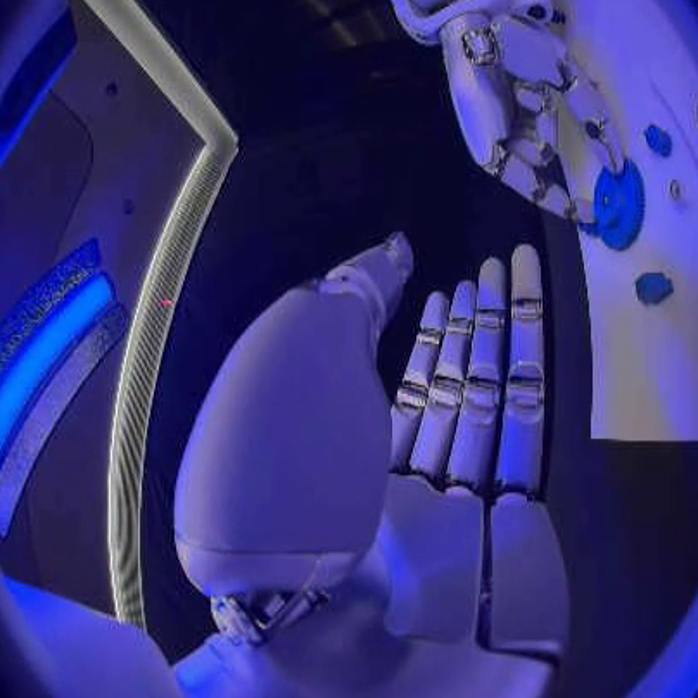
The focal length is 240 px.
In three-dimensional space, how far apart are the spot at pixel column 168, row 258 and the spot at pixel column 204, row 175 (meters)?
0.60
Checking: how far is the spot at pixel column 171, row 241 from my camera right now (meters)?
1.25
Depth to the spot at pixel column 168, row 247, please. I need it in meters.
1.23
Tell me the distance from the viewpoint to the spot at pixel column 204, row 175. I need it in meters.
1.39
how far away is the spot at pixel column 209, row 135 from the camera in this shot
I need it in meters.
1.38
